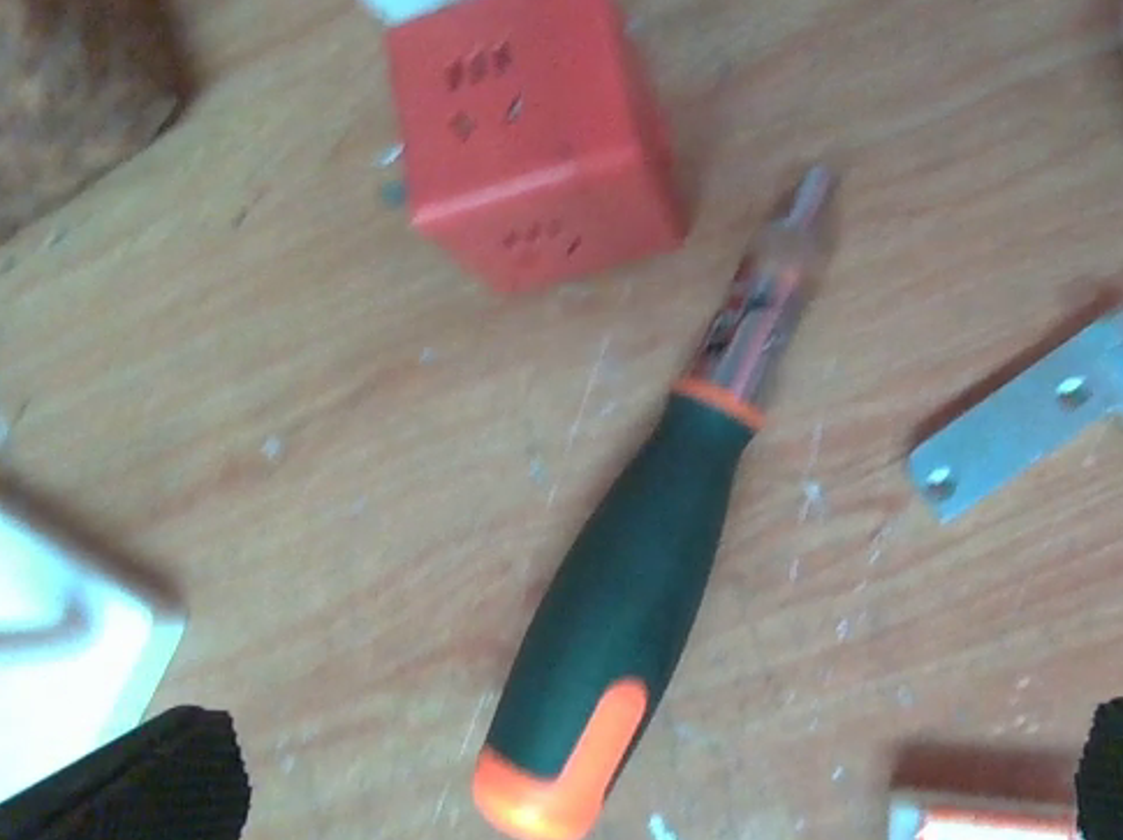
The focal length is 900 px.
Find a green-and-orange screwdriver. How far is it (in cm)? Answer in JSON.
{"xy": [610, 625], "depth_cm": 21.5}
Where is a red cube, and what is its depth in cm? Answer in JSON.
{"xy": [538, 163], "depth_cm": 21.4}
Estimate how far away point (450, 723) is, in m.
0.256
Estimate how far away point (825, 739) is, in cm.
23.3
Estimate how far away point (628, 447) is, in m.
0.258
